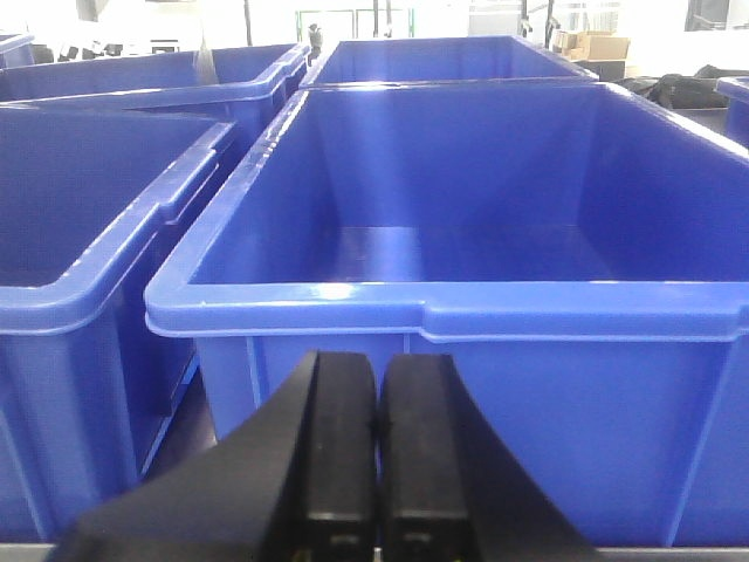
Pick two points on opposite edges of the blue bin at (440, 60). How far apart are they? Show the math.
Real size ≈ 35.4 cm
Opposite edges: (314, 64), (562, 57)
Size in pixels = √((562 − 314)² + (64 − 57)²) = 248 px
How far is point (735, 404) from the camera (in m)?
0.265
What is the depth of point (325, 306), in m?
0.244
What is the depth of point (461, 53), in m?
1.076
